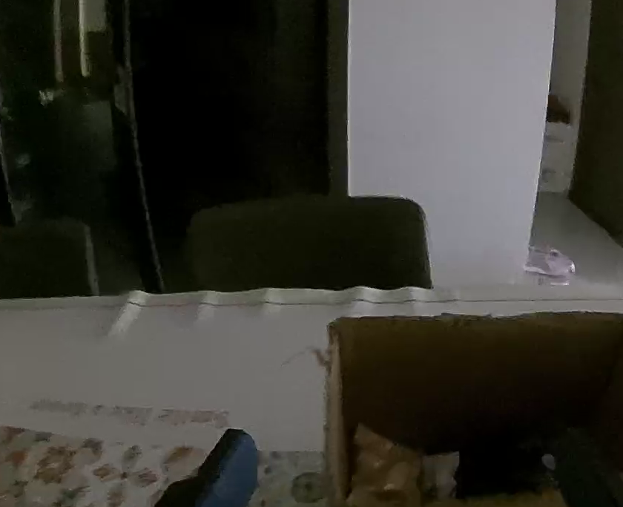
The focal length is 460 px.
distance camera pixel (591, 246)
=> About 2.39 m from the camera.
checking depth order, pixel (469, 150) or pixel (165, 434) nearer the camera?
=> Looks like pixel (165, 434).
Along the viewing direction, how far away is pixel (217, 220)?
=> Approximately 0.68 m.
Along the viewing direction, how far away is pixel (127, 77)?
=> Roughly 1.36 m from the viewpoint.
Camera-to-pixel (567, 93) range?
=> Looks like 3.03 m.
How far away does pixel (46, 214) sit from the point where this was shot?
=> 1.63 m from the camera.
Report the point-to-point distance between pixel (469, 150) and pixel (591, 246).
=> Estimated: 1.67 m.
